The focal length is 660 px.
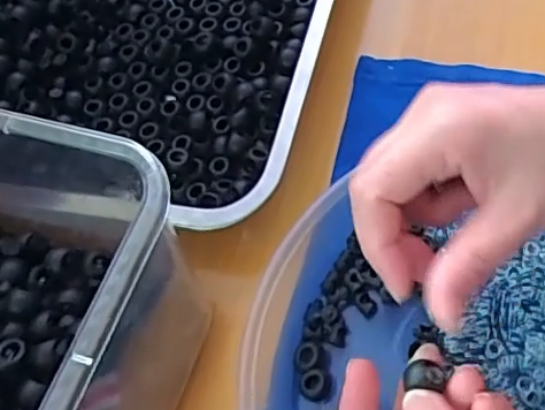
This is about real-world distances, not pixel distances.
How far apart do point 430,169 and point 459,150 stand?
13 millimetres

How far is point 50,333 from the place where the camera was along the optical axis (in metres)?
0.344

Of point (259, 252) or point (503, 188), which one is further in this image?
point (259, 252)

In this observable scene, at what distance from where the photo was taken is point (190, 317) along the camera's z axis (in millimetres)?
350

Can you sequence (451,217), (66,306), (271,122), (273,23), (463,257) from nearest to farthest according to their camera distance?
(463,257) < (451,217) < (66,306) < (271,122) < (273,23)

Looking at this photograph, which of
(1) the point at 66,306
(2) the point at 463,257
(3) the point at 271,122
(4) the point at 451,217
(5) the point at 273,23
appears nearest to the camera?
(2) the point at 463,257

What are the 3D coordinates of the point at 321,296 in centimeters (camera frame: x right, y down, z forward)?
(2.7, 4.8, 35.3)

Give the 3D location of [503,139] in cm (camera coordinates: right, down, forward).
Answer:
(8.1, -2.3, 22.1)

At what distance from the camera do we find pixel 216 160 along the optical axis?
39.7cm

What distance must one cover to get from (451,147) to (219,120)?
0.214 meters

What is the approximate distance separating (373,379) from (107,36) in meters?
0.323

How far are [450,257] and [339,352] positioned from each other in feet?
0.446

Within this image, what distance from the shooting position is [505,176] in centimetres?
22.7

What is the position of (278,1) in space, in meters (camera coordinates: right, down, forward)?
(0.004, -0.137, 0.439)

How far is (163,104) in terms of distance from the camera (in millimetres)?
433

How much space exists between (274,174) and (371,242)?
0.422 feet

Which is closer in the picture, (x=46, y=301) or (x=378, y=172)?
(x=378, y=172)

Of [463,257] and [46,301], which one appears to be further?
[46,301]

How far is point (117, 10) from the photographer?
1.581ft

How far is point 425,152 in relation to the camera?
223 mm

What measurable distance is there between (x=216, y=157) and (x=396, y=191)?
186mm

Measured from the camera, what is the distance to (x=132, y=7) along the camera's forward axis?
48.4 cm

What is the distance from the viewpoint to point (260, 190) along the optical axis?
1.148 feet
